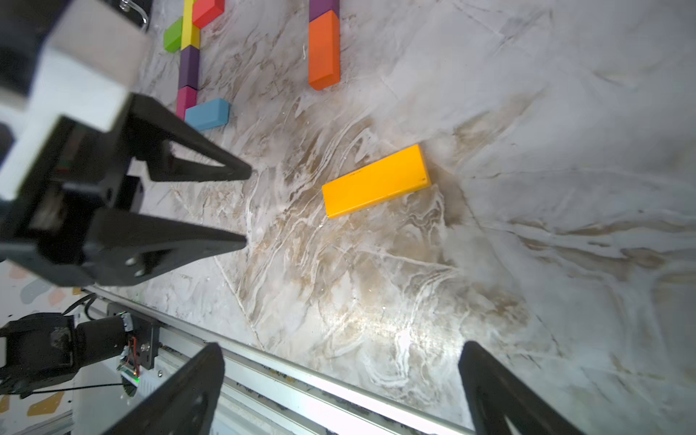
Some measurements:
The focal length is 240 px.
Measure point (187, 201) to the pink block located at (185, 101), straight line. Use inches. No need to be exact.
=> 5 inches.
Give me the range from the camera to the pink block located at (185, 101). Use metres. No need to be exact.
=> 0.36 metres.
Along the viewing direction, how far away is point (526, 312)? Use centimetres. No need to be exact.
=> 15 centimetres.
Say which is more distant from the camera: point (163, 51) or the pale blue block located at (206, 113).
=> Point (163, 51).
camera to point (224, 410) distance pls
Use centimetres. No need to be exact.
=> 29 centimetres.
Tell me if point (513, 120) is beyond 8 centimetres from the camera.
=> Yes.
